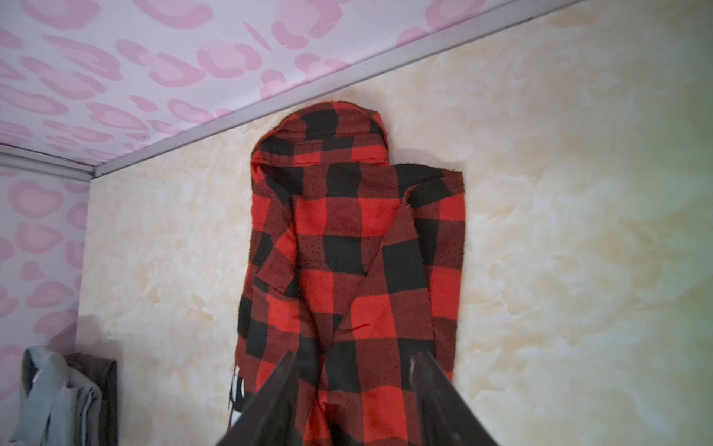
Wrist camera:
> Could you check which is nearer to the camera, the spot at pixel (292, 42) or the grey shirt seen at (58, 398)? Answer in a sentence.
Of the spot at pixel (292, 42) and the grey shirt seen at (58, 398), the shallower in depth is the spot at pixel (292, 42).
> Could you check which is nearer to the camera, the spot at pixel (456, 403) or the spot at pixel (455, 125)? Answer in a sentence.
Of the spot at pixel (456, 403) and the spot at pixel (455, 125), the shallower in depth is the spot at pixel (456, 403).
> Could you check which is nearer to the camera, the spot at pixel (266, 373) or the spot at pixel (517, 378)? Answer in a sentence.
Of the spot at pixel (266, 373) and the spot at pixel (517, 378), the shallower in depth is the spot at pixel (517, 378).
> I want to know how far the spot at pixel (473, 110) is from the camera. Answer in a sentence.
Looking through the camera, the spot at pixel (473, 110) is about 21.6cm away.
